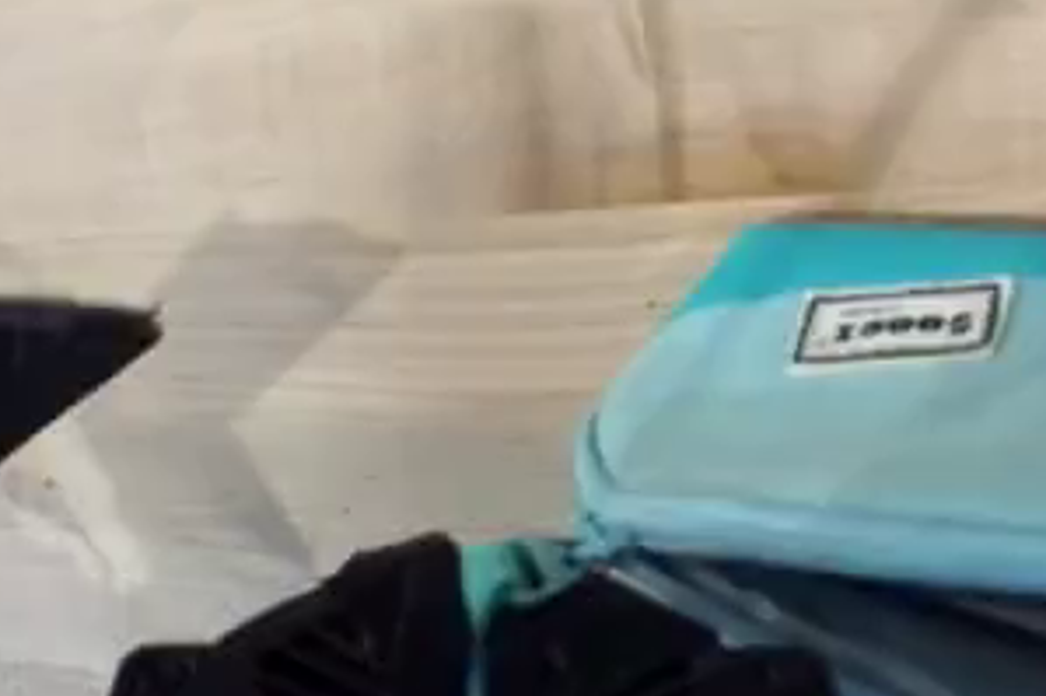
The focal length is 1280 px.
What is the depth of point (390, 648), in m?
0.149
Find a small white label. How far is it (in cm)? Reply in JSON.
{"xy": [911, 323], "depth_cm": 22.3}
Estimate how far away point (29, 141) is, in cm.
37.4
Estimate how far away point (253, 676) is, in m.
0.141
